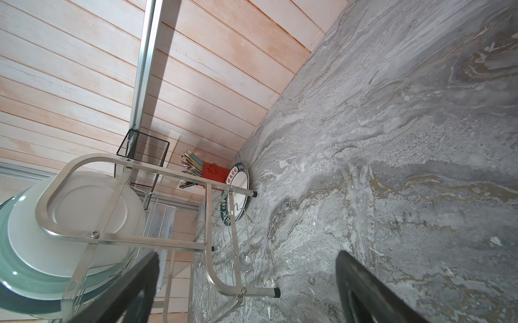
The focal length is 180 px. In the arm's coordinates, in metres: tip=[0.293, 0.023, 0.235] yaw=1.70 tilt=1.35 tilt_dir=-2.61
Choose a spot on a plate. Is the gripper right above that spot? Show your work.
Plate: at (53, 255)
Where the gripper would land: (432, 280)
Error right in the image ≈ -0.282 m
Error up in the image ≈ 0.037 m
Image right, in the arm's axes = (cos(yaw), sin(yaw)) = (cos(1.70), sin(1.70)) = (-0.129, 0.992)
Image up, in the arm's axes = (-sin(yaw), cos(yaw)) = (-0.992, -0.129)
Move = error right × image right + error up × image up = -0.282 × (-0.129, 0.992) + 0.037 × (-0.992, -0.129) = (0.000, -0.285) m
Target = tip + move = (0.293, 0.023) + (0.000, -0.285) = (0.293, -0.262) m
Length of the move = √(0.000² + (-0.285)²) = 0.285 m
Lined up (within 0.02 m)? 0.285 ≥ 0.02, so no
